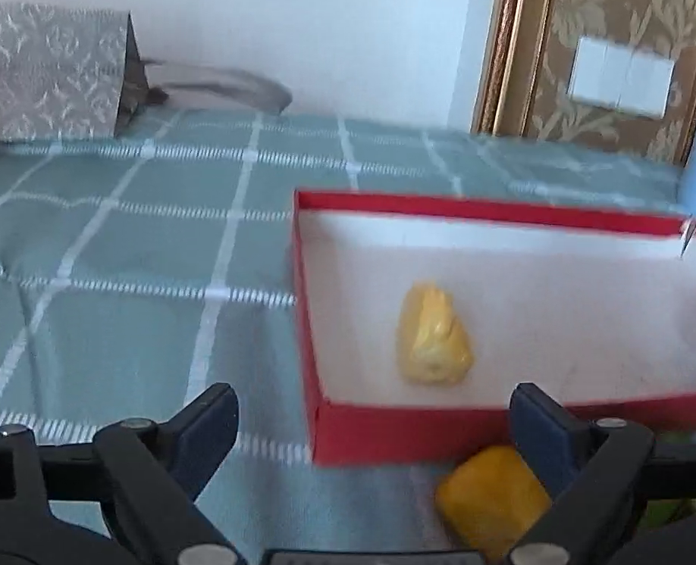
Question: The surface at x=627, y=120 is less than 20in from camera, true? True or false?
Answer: false

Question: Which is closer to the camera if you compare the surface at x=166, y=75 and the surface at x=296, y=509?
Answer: the surface at x=296, y=509

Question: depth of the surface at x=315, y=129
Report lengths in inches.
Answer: 23in

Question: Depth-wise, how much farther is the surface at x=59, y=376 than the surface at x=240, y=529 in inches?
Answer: 2in

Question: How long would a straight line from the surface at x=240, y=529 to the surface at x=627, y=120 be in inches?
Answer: 32in

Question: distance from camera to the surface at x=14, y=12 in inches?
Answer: 16in

